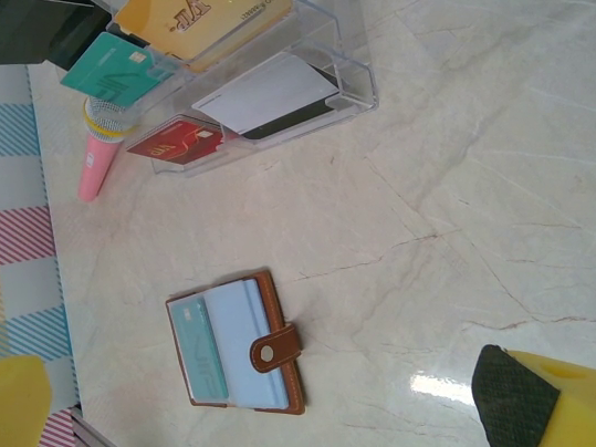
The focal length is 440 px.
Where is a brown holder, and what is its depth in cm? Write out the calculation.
Pixel: (234, 338)
Edge pixels: (222, 281), (254, 409)
Span in the image = sqrt((254 - 222)^2 + (409 - 281)^2) = 132 px
Physical span ≈ 10.1 cm
Depth = focal length * physical span / span in the image = 440 * 10.1 / 132 = 33.7 cm
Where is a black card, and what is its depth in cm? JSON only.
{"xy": [24, 27], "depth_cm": 25.5}
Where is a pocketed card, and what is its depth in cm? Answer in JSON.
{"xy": [197, 349], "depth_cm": 38.7}
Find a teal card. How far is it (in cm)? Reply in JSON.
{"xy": [113, 66], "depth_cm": 29.3}
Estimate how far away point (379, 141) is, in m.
0.24
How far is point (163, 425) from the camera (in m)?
0.48
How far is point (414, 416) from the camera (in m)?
0.24
